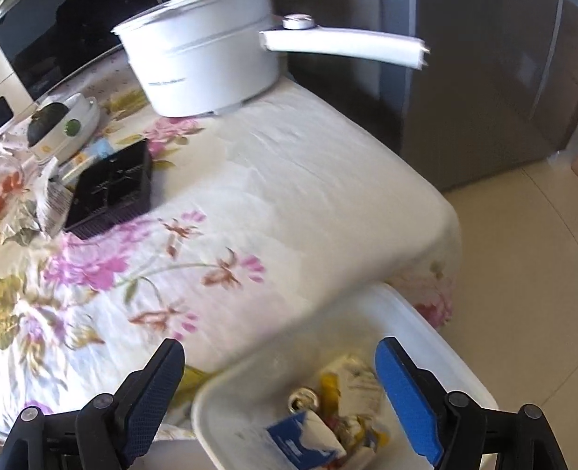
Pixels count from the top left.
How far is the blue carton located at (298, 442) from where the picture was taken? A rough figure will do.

The camera is 31 centimetres from the blue carton located at (298, 442).

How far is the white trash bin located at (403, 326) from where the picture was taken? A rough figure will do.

The camera is 25 centimetres from the white trash bin located at (403, 326).

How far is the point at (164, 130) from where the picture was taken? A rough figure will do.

The camera is 38 centimetres from the point at (164, 130).

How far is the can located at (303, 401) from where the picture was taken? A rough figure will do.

The camera is 35 centimetres from the can located at (303, 401).

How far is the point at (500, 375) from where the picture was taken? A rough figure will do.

The camera is 38 centimetres from the point at (500, 375).

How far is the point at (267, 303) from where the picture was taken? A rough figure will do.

The camera is 21 centimetres from the point at (267, 303).

